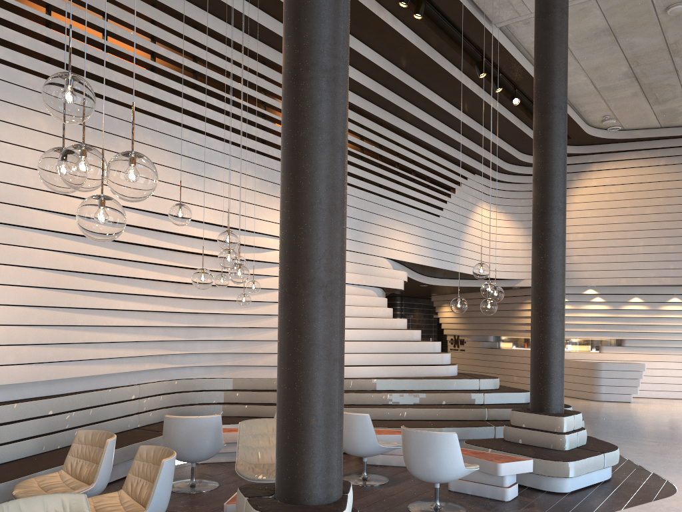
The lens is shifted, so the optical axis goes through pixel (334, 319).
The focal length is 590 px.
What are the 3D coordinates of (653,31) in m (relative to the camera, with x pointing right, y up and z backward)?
(4.78, 4.31, -8.78)

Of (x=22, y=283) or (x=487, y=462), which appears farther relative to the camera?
(x=487, y=462)

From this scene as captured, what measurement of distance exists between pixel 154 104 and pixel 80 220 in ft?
16.4

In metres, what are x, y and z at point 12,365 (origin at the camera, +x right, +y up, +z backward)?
(-2.93, -0.42, -5.36)

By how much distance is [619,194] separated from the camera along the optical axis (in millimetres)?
13613

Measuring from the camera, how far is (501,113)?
11.2 meters

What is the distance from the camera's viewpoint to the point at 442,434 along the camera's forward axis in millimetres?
5048

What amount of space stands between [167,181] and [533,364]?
4669mm

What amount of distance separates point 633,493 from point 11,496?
5844mm

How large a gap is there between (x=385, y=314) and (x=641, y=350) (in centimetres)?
842

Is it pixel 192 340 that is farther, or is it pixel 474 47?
pixel 474 47

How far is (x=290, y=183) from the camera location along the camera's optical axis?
317 cm

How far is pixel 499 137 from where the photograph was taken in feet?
41.3

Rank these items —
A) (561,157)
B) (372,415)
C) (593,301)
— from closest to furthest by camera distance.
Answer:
(561,157), (372,415), (593,301)

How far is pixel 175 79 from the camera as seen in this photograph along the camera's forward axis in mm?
6869

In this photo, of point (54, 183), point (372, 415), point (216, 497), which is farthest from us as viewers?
point (372, 415)

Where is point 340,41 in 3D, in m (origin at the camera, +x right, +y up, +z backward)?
(0.03, 1.51, -3.19)

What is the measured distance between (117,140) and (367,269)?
4860 millimetres

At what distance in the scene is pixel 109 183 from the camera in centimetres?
193

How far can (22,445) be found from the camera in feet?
17.9

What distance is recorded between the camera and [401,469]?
22.6 feet

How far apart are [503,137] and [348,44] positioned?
33.8ft

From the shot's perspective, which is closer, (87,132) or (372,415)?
(87,132)
